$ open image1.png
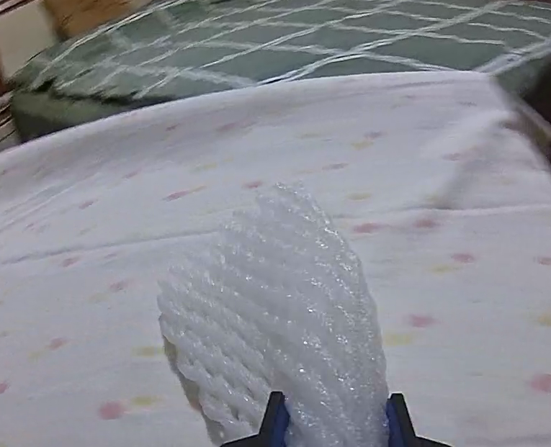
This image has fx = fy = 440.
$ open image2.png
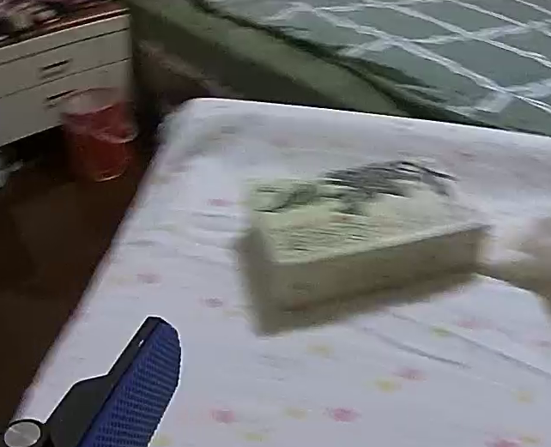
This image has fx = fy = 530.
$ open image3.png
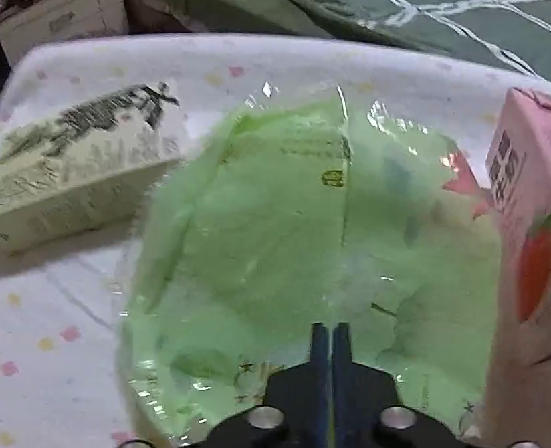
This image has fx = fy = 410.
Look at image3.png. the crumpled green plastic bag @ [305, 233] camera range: 0.13 m
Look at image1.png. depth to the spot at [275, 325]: 0.14 m
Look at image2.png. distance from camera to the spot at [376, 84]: 1.02 m
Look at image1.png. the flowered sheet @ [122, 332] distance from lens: 0.19 m
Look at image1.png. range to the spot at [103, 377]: 0.17 m
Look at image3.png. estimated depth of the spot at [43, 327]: 0.17 m
